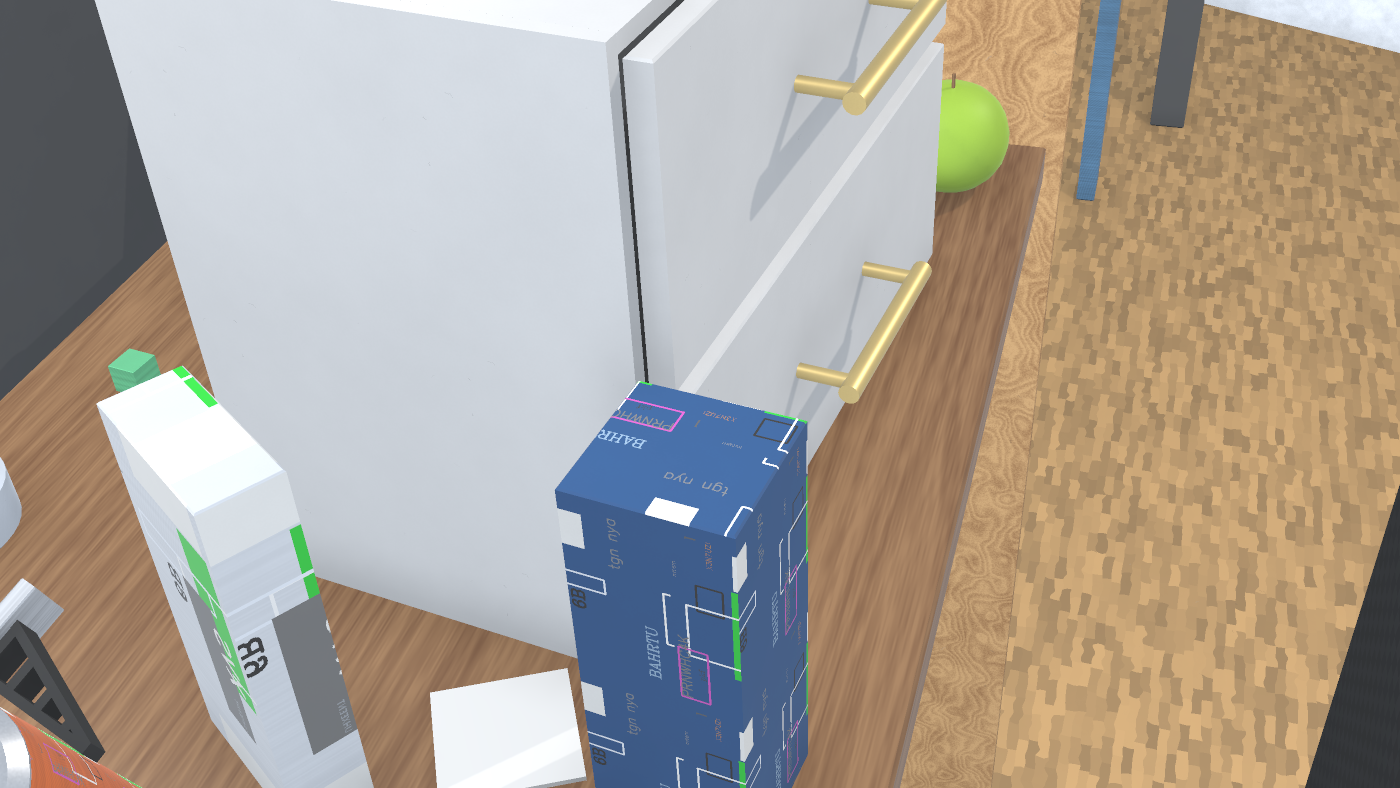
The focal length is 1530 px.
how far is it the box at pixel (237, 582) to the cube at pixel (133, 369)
roughly 38.3 cm
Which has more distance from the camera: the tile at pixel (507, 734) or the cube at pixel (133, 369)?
the cube
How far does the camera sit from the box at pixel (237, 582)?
roughly 56.8 cm
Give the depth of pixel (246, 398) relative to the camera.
roughly 72.0 cm
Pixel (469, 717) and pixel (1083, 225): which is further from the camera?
pixel (1083, 225)
